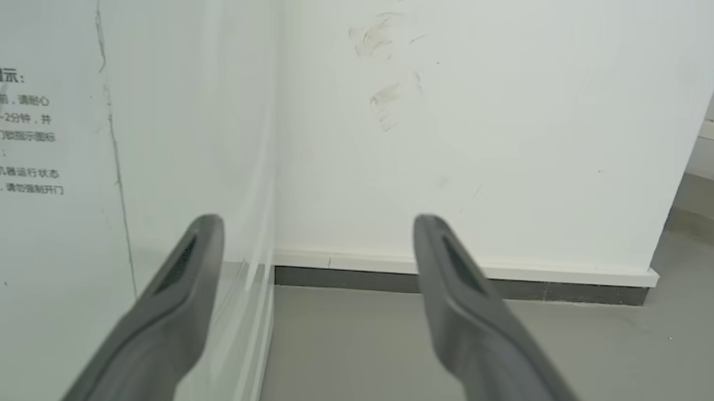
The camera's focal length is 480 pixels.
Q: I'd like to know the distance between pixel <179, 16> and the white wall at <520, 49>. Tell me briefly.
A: Best guess: 65 cm.
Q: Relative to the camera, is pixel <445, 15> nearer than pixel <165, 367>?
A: No
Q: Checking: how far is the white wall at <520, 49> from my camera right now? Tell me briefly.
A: Roughly 76 cm from the viewpoint.
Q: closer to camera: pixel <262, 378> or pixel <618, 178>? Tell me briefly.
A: That would be pixel <262, 378>.
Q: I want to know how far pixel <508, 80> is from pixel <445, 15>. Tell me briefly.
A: Close to 14 cm.
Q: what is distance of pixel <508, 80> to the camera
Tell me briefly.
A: It's about 78 cm away.
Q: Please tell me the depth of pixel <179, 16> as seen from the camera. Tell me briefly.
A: Depth: 23 cm.
